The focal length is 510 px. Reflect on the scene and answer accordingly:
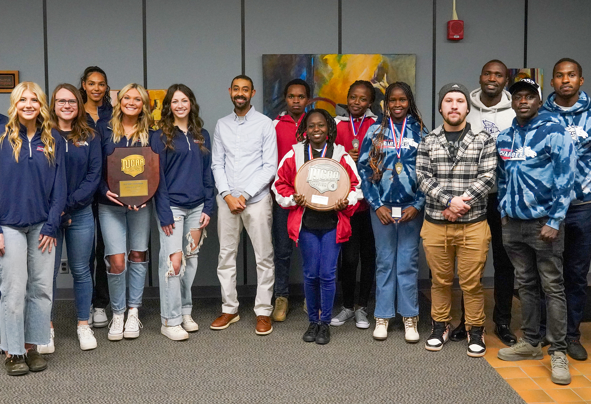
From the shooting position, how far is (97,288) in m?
3.75

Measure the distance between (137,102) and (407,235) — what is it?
6.28ft

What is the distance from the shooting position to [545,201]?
2.80 m

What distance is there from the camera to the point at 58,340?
337 centimetres

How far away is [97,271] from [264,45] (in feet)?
7.38

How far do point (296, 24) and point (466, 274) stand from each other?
253cm

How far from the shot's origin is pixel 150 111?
3.37 metres

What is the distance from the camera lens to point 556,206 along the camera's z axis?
2727 millimetres

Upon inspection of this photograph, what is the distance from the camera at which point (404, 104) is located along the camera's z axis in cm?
323

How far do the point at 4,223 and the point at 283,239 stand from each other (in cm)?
181

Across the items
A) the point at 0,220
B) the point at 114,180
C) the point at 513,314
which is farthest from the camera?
the point at 513,314

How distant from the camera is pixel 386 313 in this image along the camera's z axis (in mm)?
3404

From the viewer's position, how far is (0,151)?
2699 mm

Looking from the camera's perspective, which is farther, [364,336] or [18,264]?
[364,336]

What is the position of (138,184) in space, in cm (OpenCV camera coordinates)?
(-98, -11, 321)

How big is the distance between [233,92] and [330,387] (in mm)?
1996

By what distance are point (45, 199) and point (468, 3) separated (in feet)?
12.1

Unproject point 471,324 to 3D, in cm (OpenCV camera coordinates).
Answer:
(109, 76, 317)

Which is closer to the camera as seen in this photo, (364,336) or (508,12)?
(364,336)

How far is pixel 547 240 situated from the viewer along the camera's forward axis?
9.12 ft

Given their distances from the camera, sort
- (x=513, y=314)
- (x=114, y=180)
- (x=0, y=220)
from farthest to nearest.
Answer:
(x=513, y=314) → (x=114, y=180) → (x=0, y=220)

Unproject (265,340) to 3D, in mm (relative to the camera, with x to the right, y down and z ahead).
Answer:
(-200, 910, 3385)

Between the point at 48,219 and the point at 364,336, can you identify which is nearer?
the point at 48,219
